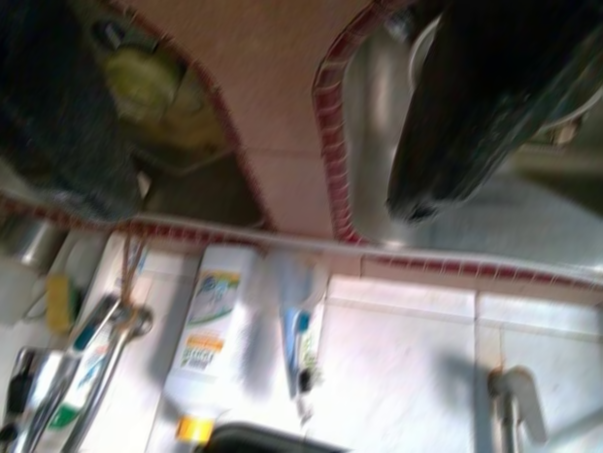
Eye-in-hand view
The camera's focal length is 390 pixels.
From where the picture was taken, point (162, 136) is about 0.506 metres away.
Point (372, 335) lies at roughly 0.502 metres from the camera.
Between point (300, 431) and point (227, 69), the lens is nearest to point (227, 69).
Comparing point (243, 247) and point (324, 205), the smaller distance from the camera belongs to point (324, 205).
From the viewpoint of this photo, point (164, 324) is 0.546 metres away.
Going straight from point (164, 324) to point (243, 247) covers 0.172 metres.
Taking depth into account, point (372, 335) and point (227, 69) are 0.378 metres apart.
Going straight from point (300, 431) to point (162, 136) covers 0.408 metres.
